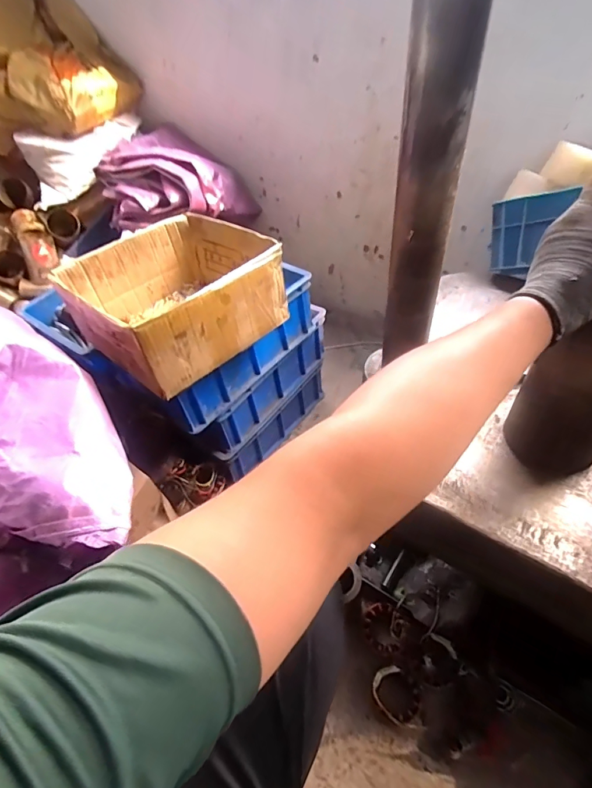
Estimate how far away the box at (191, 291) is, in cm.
75.2
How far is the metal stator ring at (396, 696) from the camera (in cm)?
73.7
